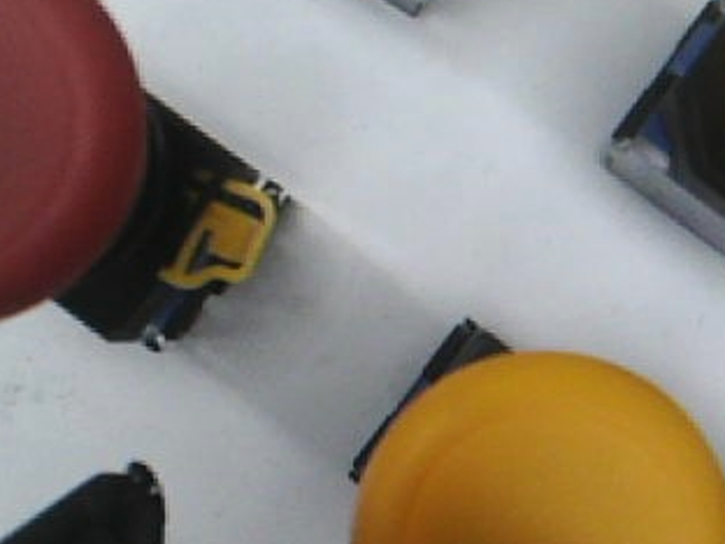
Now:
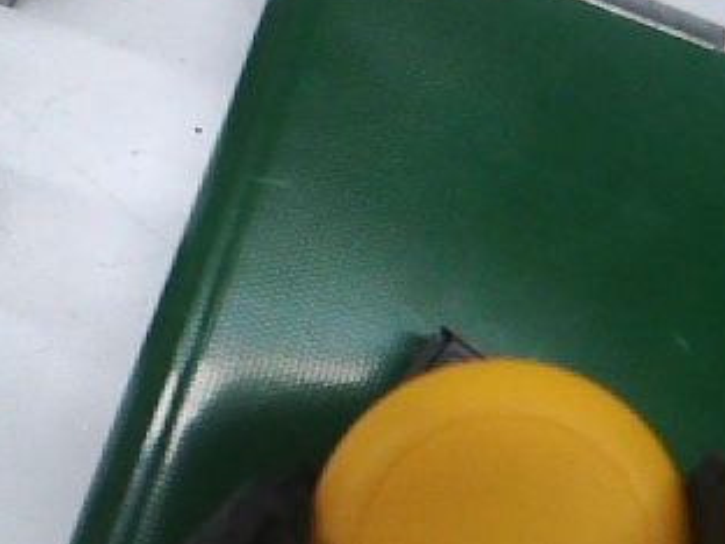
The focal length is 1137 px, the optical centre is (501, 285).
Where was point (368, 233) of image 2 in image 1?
out of view
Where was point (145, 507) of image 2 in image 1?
out of view
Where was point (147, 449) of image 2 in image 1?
out of view
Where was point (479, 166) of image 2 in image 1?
out of view
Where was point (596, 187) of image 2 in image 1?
out of view
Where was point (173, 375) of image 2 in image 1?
out of view
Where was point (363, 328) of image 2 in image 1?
out of view
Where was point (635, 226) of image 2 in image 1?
out of view
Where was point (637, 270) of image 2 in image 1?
out of view
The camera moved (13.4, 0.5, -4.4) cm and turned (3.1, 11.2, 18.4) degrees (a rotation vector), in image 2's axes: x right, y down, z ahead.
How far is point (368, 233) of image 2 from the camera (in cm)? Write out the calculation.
In image 1: out of view, so can't triangulate
Estimated depth ≈ 18.9 cm
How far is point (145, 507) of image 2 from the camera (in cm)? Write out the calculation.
In image 1: out of view, so can't triangulate
Estimated depth ≈ 17.6 cm
